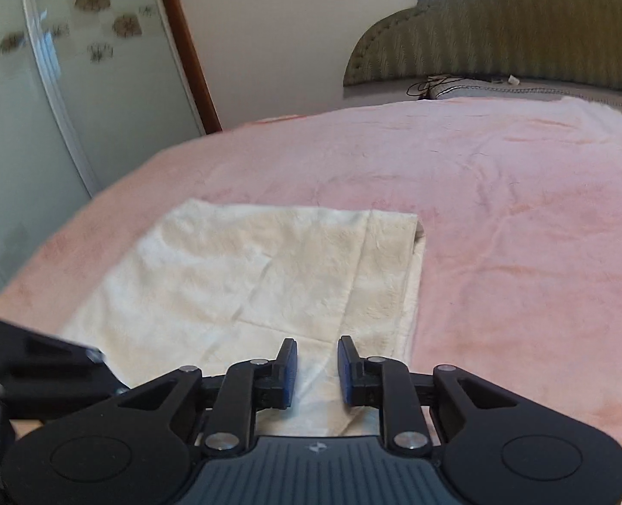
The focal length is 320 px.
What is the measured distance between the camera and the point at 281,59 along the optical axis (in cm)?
135.8

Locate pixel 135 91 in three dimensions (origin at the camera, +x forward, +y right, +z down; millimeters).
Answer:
(1142, -777, -728)

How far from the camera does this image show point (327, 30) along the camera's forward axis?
3.990 feet

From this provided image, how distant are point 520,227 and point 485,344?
0.13m

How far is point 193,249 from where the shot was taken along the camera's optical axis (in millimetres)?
240

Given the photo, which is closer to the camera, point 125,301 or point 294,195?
point 125,301

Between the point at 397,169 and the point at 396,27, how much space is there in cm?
116.4

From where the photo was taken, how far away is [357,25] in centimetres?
116.3

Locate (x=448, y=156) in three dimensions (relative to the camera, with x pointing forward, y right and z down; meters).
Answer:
(0.367, 0.172, -0.123)

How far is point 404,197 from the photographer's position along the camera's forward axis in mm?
307

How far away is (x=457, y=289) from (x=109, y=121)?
4.404 feet

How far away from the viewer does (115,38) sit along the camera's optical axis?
3.194 feet

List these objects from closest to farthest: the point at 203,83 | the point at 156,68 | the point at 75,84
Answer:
the point at 75,84 → the point at 156,68 → the point at 203,83

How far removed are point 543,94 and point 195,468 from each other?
4.205 ft

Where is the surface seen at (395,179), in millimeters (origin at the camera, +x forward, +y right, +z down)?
(347, 94, -83)

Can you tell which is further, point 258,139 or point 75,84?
point 75,84

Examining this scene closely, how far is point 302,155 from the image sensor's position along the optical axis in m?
0.49

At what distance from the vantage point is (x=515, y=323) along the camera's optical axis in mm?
160

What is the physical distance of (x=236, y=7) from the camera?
4.024 ft

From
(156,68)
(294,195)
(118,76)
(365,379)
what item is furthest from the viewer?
(156,68)

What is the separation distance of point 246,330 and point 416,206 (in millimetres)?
199

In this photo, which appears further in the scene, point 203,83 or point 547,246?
point 203,83

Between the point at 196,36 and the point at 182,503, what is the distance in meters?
1.88
